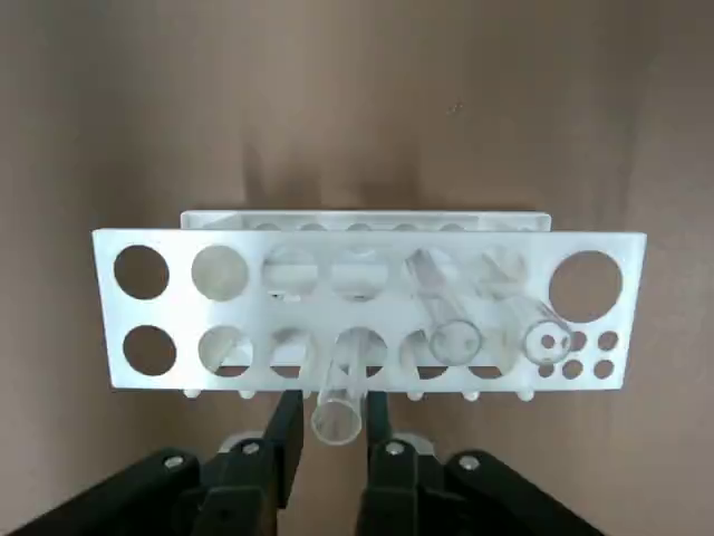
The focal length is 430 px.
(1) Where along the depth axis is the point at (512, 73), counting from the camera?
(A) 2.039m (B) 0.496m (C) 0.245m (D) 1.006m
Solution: C
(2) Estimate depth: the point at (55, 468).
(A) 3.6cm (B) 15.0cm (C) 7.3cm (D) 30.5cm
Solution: D
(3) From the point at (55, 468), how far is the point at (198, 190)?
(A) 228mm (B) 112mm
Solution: A
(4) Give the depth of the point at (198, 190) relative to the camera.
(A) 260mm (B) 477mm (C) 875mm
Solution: A
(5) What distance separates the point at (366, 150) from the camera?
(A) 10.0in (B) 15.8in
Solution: A
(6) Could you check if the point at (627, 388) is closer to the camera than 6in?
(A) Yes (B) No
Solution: B
